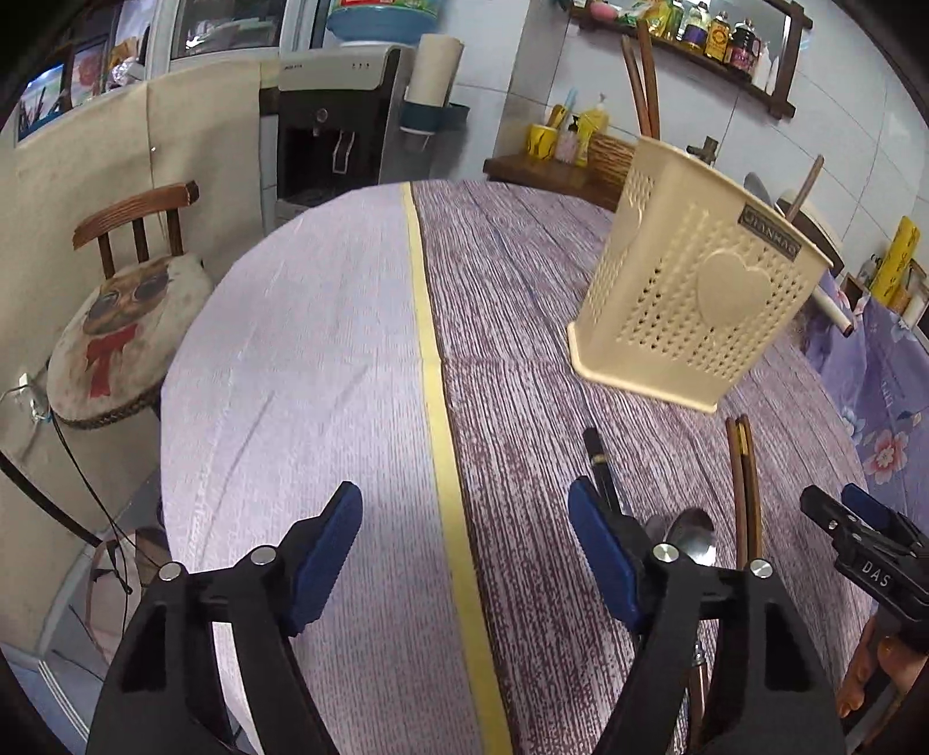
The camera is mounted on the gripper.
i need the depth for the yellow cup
Around 0.850 m
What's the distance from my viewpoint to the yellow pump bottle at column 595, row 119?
Around 0.814 m
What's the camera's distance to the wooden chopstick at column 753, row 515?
Around 0.167 m
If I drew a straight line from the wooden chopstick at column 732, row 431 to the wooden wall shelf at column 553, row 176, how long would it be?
Around 0.721 m
